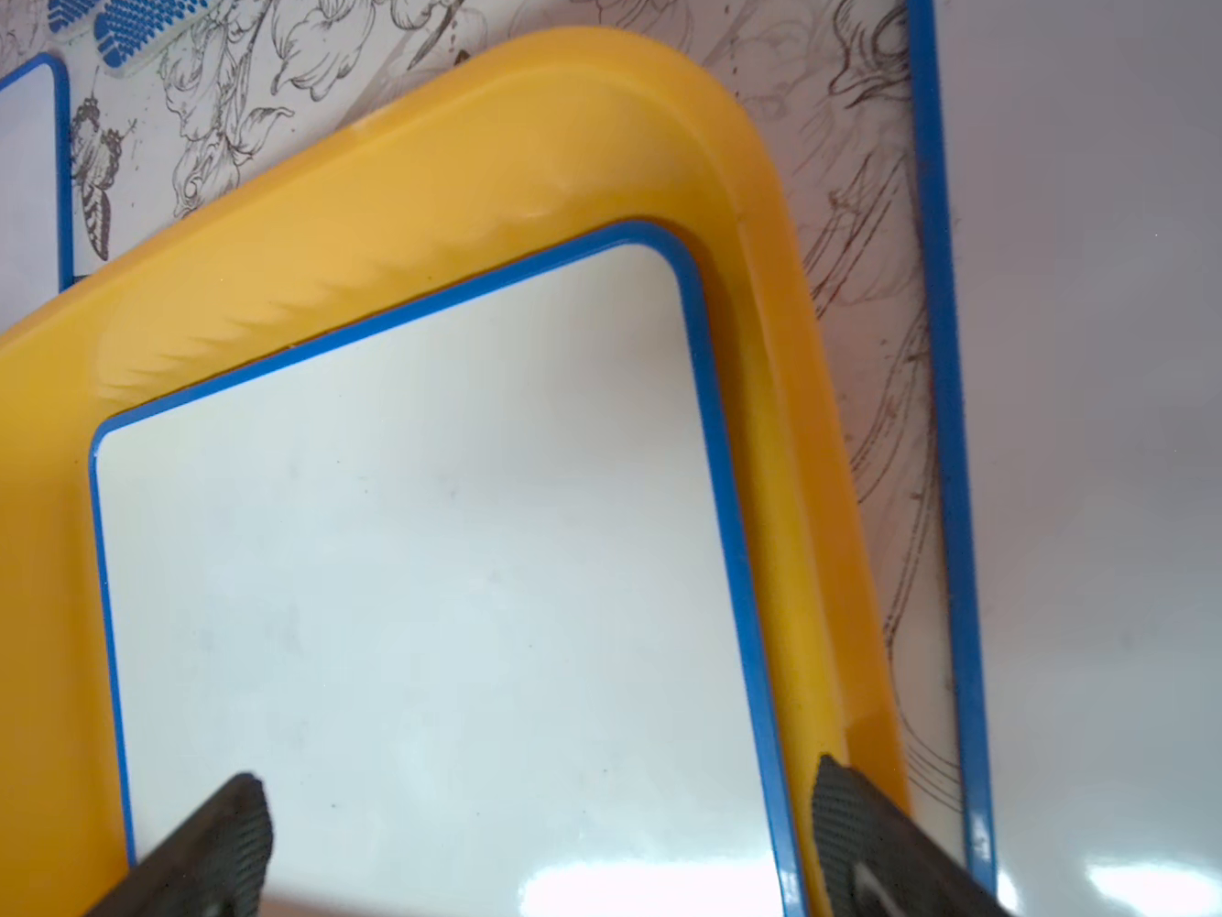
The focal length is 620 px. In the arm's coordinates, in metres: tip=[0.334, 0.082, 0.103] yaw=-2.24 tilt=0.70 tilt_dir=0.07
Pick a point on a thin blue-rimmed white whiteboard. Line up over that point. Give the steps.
Thin blue-rimmed white whiteboard: pixel (431, 613)
Where the gripper would land: (703, 664)
Offset right in the image ≈ -0.094 m
Offset up in the image ≈ 0.005 m
Image right, in the arm's axes = (cos(yaw), sin(yaw)) = (cos(-2.24), sin(-2.24)) = (-0.620, -0.784)
Image up, in the arm's axes = (-sin(yaw), cos(yaw)) = (0.784, -0.620)
Move = offset right · image right + offset up · image up = -0.094 · (-0.620, -0.784) + 0.005 · (0.784, -0.620) = (0.062, 0.071) m
New position = tip + move = (0.334, 0.082) + (0.062, 0.071) = (0.396, 0.153) m
Length of the move = √(0.062² + 0.071²) = 0.094 m
Lined up before the move (within 0.02 m)? 0.094 ≥ 0.02, so no
